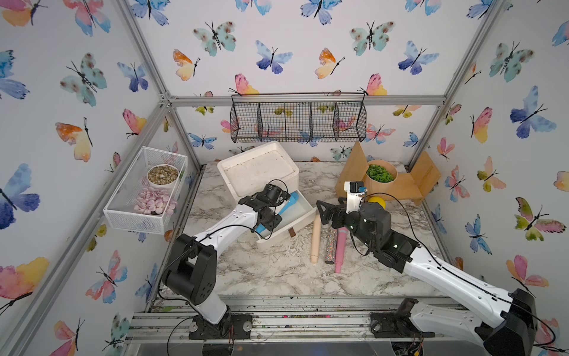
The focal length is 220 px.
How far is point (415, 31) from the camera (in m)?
0.779
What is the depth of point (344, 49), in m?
0.836
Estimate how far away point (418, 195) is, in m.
1.017
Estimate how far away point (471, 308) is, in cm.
44.5
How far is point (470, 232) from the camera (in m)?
0.847
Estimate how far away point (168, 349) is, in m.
0.711
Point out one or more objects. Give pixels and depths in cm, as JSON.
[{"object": "pink flower petals pile", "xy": [151, 200], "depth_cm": 63.7}, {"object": "white bowl of seeds", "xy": [160, 175], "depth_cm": 73.5}]
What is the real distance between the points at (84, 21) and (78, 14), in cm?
1.5
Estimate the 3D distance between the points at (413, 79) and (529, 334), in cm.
85.7
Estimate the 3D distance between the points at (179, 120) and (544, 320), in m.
1.426
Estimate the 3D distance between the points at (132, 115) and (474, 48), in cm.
123.5
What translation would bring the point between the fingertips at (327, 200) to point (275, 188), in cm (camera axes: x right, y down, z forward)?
-16.8, -4.0, -1.2
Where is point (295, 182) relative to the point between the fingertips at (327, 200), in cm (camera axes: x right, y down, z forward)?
-10.1, -6.4, 14.9
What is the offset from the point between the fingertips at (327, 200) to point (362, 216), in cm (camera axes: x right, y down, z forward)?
5.6, 2.6, -19.5
